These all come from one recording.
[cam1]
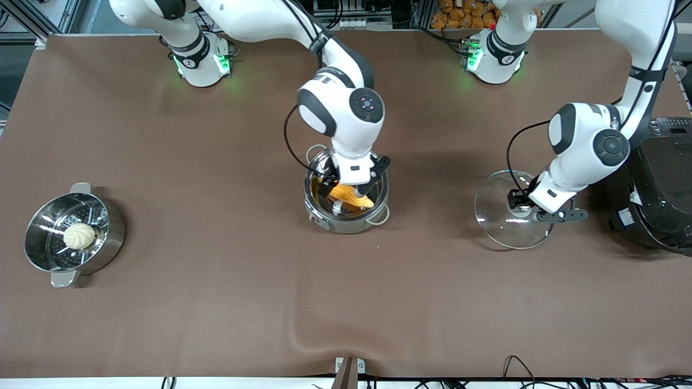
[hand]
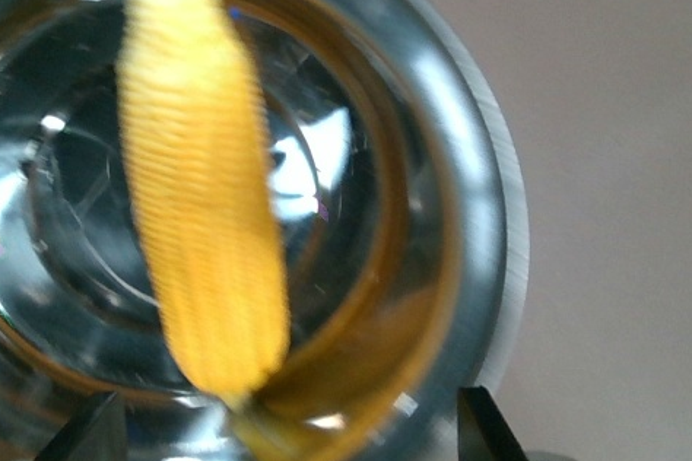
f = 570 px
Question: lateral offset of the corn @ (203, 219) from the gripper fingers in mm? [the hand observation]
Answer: 42 to the left

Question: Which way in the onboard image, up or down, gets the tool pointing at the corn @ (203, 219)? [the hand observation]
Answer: up

